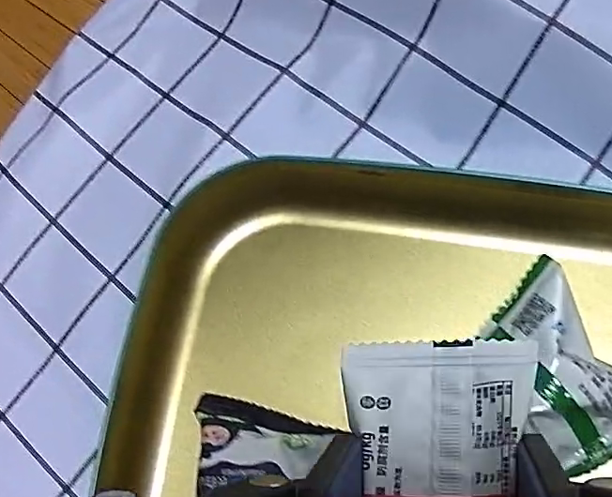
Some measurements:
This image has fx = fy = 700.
Which one's nearer, the dark packet at (250, 435) or the gold tin tray at (268, 258)?
The dark packet is nearer the lens.
Which is further into the scene, pixel (66, 492) or pixel (208, 465)?
Looks like pixel (66, 492).
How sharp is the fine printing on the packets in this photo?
The fine printing is rather soft and blurry, so much of it is hard to read.
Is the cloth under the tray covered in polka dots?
No, the cloth has a grid of dark lines on a pale background.
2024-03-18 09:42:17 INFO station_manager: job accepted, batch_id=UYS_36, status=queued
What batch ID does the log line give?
UYS_36
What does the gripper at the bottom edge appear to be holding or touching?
It appears to be gripping a mostly white packet with dark printing on it.
